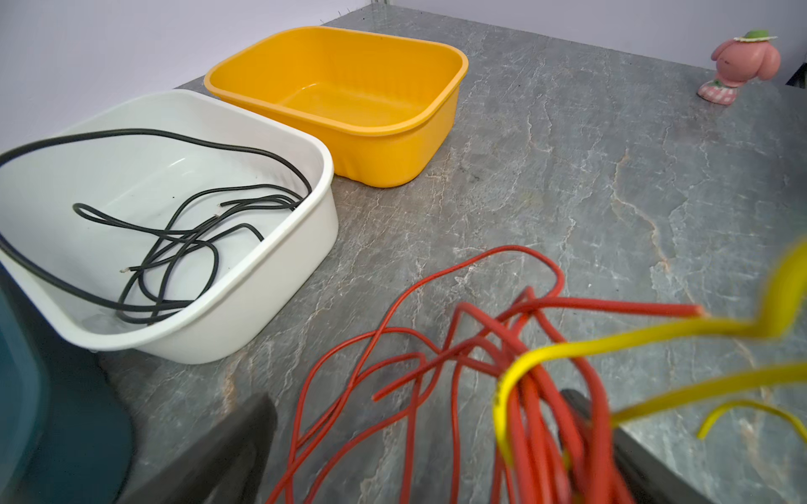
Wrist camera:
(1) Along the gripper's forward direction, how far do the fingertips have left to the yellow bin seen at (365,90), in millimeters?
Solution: 347
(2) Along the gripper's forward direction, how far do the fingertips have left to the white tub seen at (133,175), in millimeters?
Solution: 215
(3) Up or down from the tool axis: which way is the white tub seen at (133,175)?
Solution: up
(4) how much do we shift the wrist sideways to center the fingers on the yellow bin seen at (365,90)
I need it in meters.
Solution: 0.050 left
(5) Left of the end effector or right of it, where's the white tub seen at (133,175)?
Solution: left
